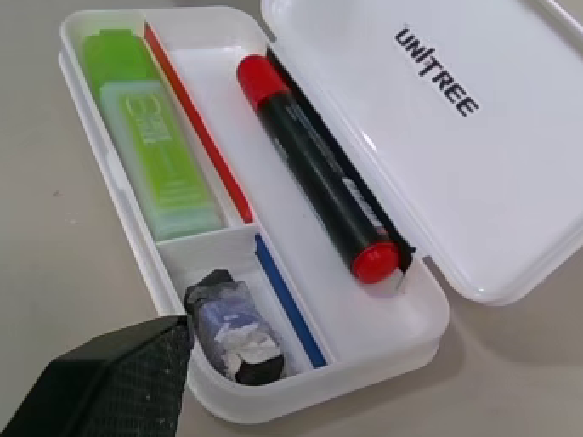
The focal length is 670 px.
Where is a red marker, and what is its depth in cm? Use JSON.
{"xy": [356, 230], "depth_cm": 23.4}
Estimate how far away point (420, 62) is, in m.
0.255
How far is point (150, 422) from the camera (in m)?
0.085
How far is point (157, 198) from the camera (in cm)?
22.6
